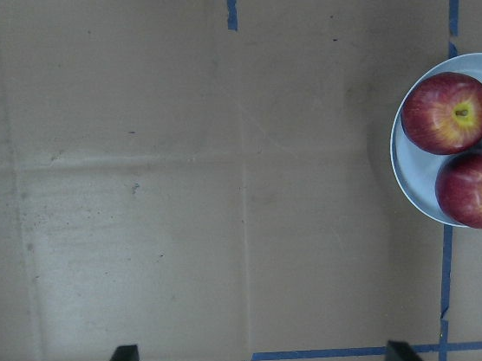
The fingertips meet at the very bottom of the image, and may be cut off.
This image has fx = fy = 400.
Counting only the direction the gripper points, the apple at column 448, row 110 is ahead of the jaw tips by 22.4 cm.
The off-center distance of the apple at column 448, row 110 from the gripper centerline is 18.7 cm to the right.
